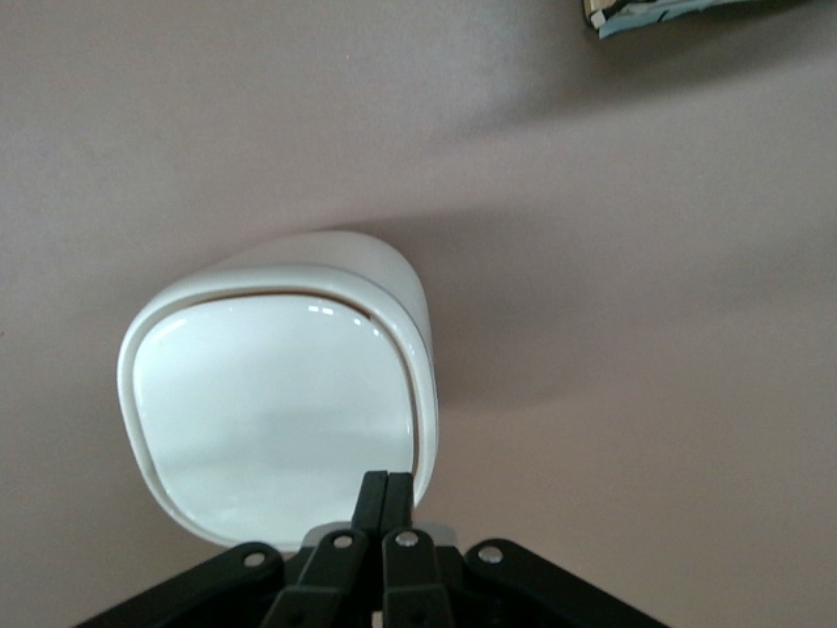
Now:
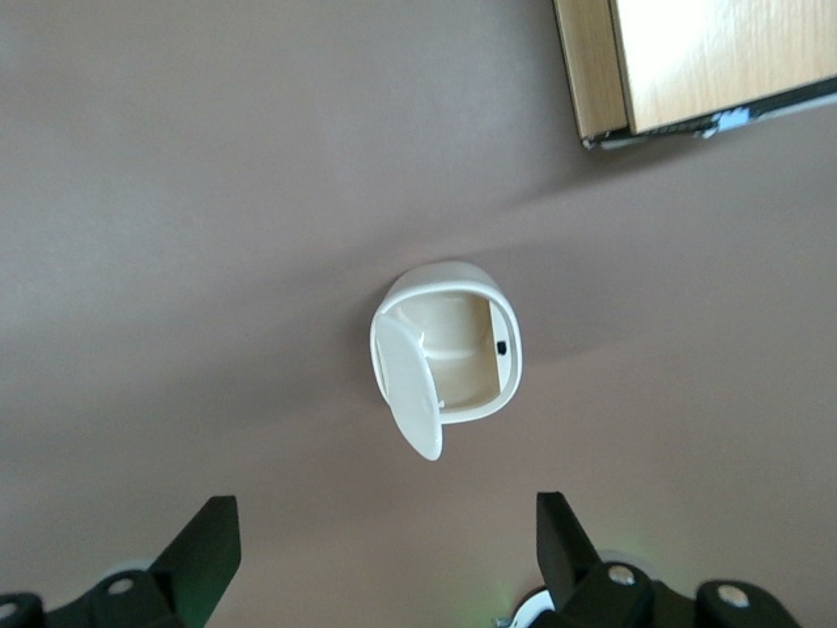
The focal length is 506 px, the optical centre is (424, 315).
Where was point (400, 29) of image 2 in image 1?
out of view
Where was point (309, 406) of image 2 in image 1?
[114, 451]
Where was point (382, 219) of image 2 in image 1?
[226, 144]
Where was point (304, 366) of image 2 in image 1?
[102, 389]
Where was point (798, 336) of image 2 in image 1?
out of view
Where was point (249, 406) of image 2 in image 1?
[14, 445]
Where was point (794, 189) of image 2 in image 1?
out of view
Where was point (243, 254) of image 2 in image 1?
out of view
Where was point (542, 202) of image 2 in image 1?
[511, 134]
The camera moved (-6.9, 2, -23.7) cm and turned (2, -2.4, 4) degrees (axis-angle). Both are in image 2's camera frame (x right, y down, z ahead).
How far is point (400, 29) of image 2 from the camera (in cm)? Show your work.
In image 1: out of view, so can't triangulate
Depth by eye ≈ 49.7 cm
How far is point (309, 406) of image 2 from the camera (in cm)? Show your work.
In image 1: (114, 451)
Lens distortion: small
Corrected for the turn = (114, 451) rotated by (-2, 2.4, -4) degrees = (150, 487)
Parallax in x = 150 − 309 = -159 px
Pixels from centre = 150 − 424 = -274 px
Depth = (focal length × move right − pixels from centre × move ahead) ÷ parallax = (506 × (-6.9) − (-274) × (-23.7)) ÷ (-159) = (-3491.4 − 6493.8) ÷ (-159) = -9985.2 ÷ (-159) = 62.8 cm
